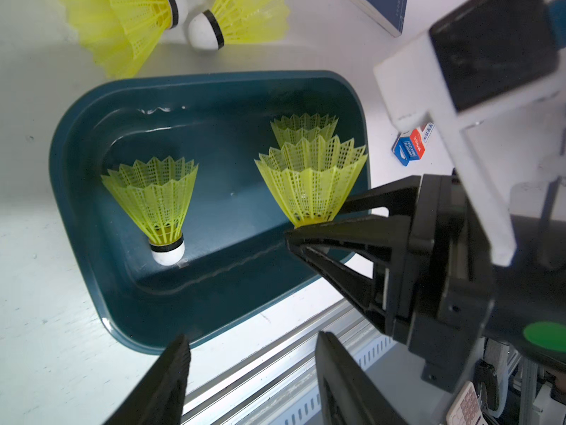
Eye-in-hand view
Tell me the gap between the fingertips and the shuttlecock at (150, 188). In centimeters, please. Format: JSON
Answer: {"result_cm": 10.4}
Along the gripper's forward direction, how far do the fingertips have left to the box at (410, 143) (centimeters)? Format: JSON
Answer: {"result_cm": 29.3}
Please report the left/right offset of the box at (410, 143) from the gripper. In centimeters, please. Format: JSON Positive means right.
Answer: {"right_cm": 22.8}
